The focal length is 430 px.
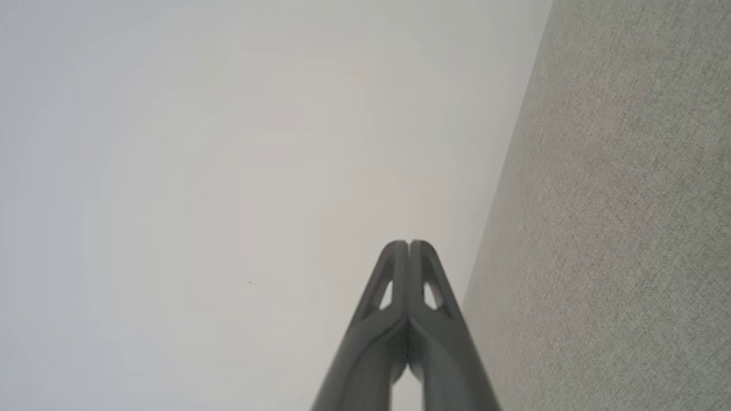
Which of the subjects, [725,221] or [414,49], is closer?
[725,221]

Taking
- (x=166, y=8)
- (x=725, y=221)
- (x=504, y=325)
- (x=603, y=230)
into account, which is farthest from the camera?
(x=166, y=8)

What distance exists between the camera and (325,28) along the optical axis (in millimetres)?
522

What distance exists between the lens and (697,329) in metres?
0.15

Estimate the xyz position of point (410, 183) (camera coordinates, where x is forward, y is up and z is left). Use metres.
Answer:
(0.594, 0.031, -0.063)

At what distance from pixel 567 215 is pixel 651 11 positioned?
11.2cm

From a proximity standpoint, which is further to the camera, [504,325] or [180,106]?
[180,106]

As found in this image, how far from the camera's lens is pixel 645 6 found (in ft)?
0.63

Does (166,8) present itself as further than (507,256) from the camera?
Yes

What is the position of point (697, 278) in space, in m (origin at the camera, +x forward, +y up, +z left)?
(0.149, -0.028, -0.125)

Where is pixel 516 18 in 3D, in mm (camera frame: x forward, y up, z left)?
(516, 230, -186)

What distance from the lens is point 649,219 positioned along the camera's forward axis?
0.18m

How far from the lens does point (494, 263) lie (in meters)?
0.37

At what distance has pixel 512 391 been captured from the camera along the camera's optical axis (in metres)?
0.30

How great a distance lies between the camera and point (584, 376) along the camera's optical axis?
214 mm

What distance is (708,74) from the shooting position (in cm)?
15.2

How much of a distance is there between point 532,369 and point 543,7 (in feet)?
1.43

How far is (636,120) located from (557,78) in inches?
3.96

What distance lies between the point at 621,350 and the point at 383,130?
427 millimetres

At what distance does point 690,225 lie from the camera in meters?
0.15

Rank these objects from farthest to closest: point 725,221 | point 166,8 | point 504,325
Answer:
point 166,8 > point 504,325 > point 725,221

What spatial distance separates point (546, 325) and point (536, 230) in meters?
0.06

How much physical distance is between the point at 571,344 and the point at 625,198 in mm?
88
